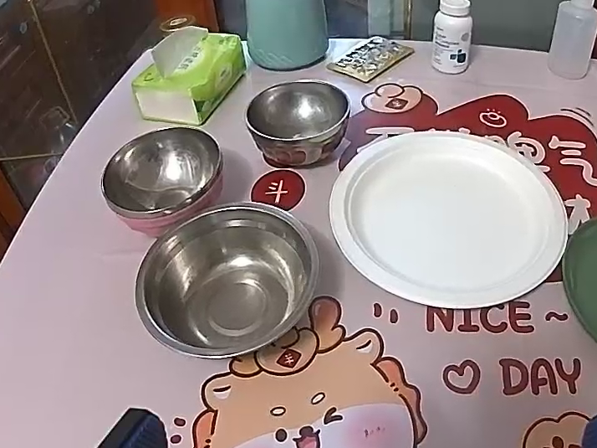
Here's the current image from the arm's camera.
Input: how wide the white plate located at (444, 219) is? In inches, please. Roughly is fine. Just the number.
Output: 9
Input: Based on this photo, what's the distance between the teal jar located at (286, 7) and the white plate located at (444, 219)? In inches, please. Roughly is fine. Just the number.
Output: 14
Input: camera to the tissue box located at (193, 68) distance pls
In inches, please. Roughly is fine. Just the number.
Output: 23
